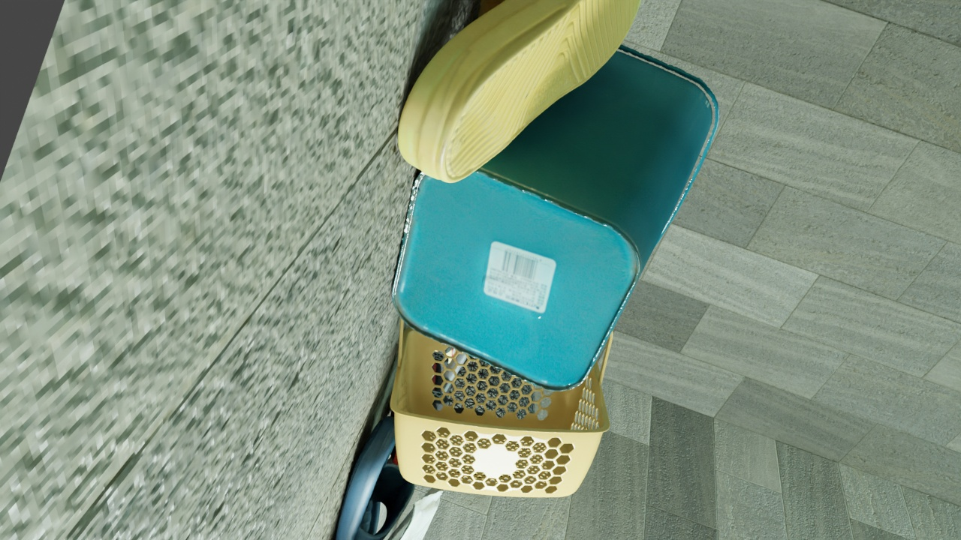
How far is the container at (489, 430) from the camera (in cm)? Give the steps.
Edges: (390, 409), (606, 409)
True size ≈ 19.2 cm
Size in the image = 606 − 390 = 216 px
Focal length ≈ 690 px
Distance = focal length × true size / size in the image = 690 × 19.2 / 216 = 61.3 cm
